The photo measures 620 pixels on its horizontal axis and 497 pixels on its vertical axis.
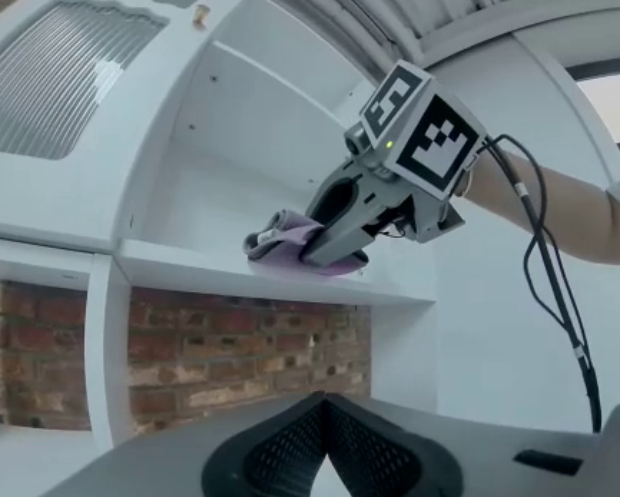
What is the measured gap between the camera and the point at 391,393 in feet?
1.974

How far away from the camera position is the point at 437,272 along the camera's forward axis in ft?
1.939

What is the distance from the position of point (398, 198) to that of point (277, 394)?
59.5cm

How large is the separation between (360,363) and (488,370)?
475mm

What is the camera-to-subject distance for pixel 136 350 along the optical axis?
34.8 cm

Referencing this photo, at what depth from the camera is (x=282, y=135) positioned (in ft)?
1.451

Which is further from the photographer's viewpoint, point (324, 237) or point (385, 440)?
point (324, 237)

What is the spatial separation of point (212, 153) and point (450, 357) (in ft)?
2.729

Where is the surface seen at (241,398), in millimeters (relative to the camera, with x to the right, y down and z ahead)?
(-181, 371, 454)

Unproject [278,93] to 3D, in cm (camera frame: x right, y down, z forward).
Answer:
(-5.8, -27.2, 34.9)

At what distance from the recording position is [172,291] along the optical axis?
427 mm

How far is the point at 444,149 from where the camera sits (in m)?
0.129

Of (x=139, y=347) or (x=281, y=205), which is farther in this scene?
(x=281, y=205)

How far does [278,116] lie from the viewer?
1.301 ft

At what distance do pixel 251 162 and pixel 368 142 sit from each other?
0.414 metres

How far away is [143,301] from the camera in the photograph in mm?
384

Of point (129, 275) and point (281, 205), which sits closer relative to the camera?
point (129, 275)

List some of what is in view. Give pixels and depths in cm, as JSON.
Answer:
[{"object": "cloth", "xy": [277, 238], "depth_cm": 20.1}, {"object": "shelf", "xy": [199, 264], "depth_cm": 19.3}]
